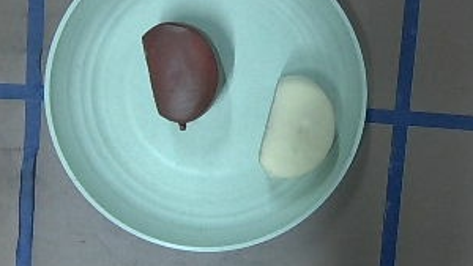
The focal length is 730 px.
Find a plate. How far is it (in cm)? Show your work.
Position in the image: (191, 189)
Endpoints: (46, 92), (366, 92)
Size in the image = 366 - 46 = 320 px
Actual size ≈ 20.1 cm
Distance from the camera = focal length * actual size / size in the image = 730 * 20.1 / 320 = 45.9 cm
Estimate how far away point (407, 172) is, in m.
0.49
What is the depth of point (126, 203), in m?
0.47
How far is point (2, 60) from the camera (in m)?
0.47
